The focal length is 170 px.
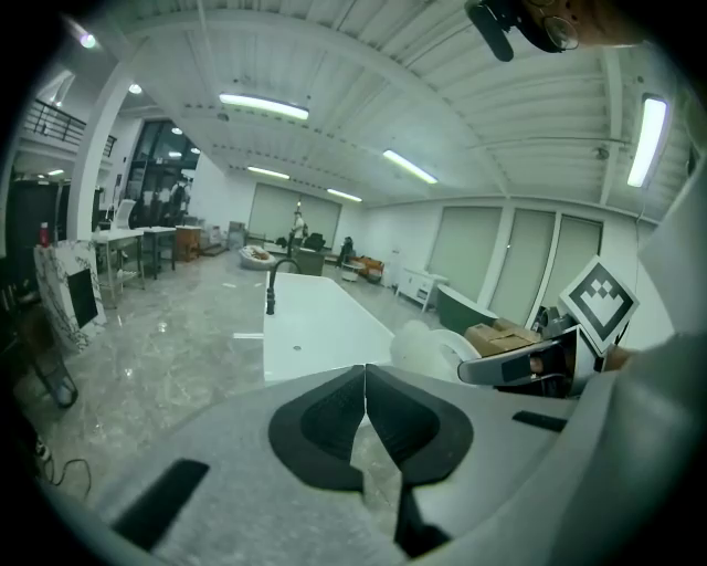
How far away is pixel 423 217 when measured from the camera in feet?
13.848

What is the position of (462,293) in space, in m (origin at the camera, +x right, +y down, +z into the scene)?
(2.203, 0.200, 3.243)

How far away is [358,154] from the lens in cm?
288.0

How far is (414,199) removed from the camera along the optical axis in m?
4.369

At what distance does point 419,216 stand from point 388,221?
129.0 centimetres

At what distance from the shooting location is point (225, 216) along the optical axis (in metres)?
4.762

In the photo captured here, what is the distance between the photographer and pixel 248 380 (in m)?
0.939

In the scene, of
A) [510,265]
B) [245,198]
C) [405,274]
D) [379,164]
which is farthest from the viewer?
[245,198]

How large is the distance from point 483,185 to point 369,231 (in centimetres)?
426.6

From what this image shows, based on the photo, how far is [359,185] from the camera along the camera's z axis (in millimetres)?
4559

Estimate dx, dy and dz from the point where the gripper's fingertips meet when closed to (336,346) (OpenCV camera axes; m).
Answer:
(-0.195, 0.463, 1.217)

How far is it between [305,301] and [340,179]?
167.01 inches

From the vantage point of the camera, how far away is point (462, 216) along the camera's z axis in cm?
331.5

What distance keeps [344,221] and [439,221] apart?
3910mm

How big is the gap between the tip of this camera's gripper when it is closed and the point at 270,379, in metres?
0.535

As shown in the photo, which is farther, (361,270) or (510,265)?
(361,270)

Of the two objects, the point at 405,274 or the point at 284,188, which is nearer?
the point at 405,274

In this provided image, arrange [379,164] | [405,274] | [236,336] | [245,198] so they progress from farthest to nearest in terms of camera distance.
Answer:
[245,198] → [405,274] → [379,164] → [236,336]

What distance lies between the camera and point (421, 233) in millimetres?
4252

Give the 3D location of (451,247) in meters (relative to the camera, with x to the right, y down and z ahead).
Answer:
(2.131, -0.858, 3.542)

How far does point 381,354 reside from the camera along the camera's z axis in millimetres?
813

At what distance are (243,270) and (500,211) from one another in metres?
5.424

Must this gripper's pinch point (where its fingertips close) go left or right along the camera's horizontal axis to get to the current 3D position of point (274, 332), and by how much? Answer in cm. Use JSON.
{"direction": "left", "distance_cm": 41.2}

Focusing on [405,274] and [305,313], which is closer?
[305,313]

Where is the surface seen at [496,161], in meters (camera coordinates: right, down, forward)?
(2.125, -1.893, 1.796)

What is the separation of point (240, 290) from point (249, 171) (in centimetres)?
514.7

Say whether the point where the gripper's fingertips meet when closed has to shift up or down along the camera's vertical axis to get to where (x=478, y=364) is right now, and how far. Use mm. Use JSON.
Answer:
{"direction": "down", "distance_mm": 36}
